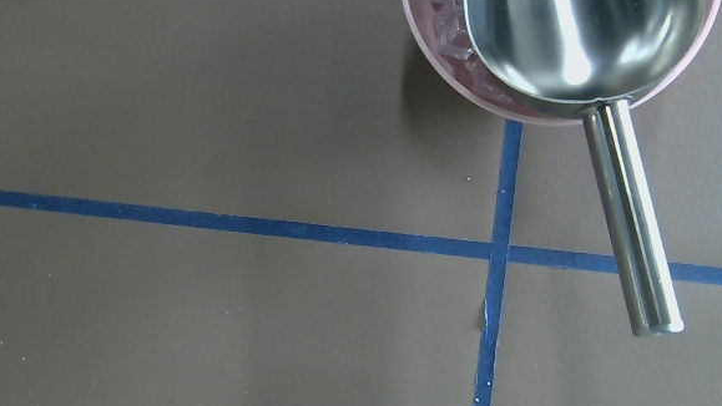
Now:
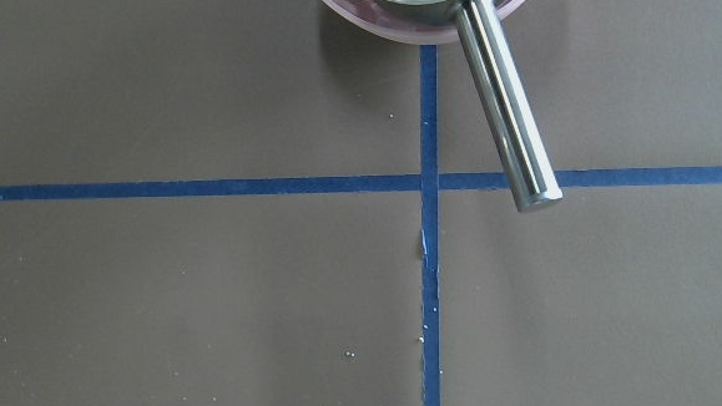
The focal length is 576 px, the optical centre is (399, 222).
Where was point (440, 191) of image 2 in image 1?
[509, 263]
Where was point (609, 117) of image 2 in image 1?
[690, 211]
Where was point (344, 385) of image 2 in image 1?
out of view
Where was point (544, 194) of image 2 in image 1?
[667, 327]
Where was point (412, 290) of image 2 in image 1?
[467, 361]
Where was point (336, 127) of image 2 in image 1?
[407, 182]
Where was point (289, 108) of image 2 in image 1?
[361, 156]
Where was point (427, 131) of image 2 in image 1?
[502, 199]
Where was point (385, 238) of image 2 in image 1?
[446, 304]
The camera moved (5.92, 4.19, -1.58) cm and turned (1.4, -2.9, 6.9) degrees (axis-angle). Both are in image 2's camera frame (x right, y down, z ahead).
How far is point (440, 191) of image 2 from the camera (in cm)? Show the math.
Match in image 1: (509, 263)
Lens distortion: small
With the camera's turn undone = (509, 263) rotated by (-1.4, 2.9, -6.9) degrees = (545, 262)
Parallax in x = 545 - 440 = 105 px
Pixels from centre = 545 - 399 = 146 px
Depth = (focal length · move right - pixels from centre · move ahead) / parallax = (576 · 5.92 - 146 · (-1.58)) / 105 = (3409.92 - (-230.68)) / 105 = 3640.6 / 105 = 34.7 cm
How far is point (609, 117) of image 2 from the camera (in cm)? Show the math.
Match in image 1: (690, 211)
Lens distortion: small
With the camera's turn undone = (690, 211) rotated by (-1.4, 2.9, -6.9) degrees = (725, 187)
Parallax in x = 725 - 609 = 116 px
Pixels from centre = 725 - 399 = 326 px
Depth = (focal length · move right - pixels from centre · move ahead) / parallax = (576 · 5.92 - 326 · (-1.58)) / 116 = (3409.92 - (-515.08)) / 116 = 3925 / 116 = 33.8 cm
